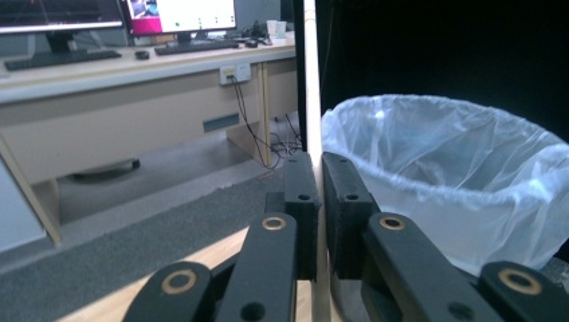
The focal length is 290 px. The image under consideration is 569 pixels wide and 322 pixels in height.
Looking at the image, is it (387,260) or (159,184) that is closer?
(387,260)

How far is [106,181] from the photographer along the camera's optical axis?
5.830 ft

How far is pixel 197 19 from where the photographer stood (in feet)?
5.369

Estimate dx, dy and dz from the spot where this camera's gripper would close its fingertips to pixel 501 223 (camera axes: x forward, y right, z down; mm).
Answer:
(97, 148, 38)

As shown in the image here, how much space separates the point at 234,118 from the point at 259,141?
0.242m

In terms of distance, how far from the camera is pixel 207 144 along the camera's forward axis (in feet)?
7.269

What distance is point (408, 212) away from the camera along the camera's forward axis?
0.224 m

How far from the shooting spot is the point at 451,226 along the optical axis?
0.218m

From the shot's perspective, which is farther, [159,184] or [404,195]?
[159,184]

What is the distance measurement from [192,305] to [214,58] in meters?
1.504

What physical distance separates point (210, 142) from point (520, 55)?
1875 mm

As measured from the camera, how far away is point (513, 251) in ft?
0.723

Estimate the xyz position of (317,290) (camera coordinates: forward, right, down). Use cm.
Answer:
(8.7, 1.0, 3.9)

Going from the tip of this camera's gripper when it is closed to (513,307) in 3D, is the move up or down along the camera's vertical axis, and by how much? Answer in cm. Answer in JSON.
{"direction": "down", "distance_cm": 1.8}

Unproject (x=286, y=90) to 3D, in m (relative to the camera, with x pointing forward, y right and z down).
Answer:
(1.752, 0.009, -0.424)

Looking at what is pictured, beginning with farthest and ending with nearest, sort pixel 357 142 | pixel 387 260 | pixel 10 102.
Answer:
pixel 10 102
pixel 357 142
pixel 387 260

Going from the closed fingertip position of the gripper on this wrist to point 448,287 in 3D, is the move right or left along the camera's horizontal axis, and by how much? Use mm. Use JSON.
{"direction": "right", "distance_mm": 19}

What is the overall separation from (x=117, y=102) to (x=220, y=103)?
1.594 ft

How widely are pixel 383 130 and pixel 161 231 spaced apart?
129.0 cm

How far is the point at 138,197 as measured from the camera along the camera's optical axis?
1632mm

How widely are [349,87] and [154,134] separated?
3.285 ft

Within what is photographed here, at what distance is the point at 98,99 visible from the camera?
3.984 ft

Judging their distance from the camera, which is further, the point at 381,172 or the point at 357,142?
the point at 357,142

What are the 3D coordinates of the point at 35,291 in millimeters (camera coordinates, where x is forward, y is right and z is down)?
(1119, -965, 506)

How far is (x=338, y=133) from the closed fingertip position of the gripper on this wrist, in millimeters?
231

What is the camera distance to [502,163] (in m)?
0.340

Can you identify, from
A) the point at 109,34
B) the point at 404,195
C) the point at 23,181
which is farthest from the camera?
the point at 109,34
